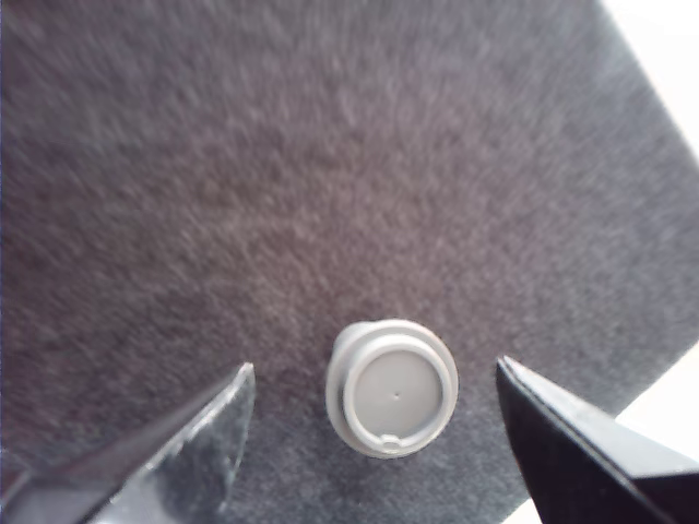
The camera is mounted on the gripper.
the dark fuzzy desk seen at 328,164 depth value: 157 mm
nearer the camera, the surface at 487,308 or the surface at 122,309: the surface at 122,309
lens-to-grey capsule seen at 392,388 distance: 133 mm
